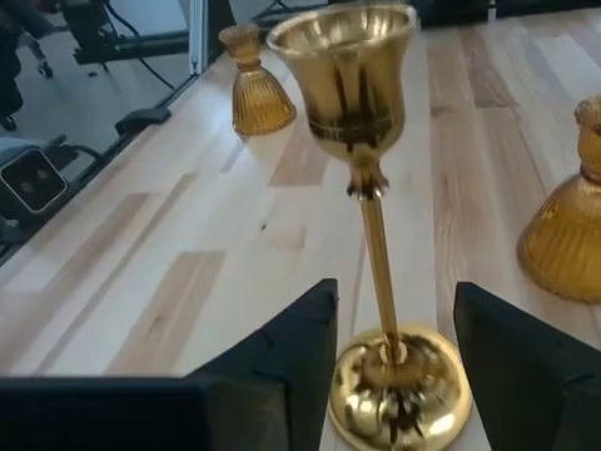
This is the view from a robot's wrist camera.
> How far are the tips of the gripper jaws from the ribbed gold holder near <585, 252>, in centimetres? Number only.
13.4
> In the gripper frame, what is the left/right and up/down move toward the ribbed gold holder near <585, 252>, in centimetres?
right 9.9, down 2.4
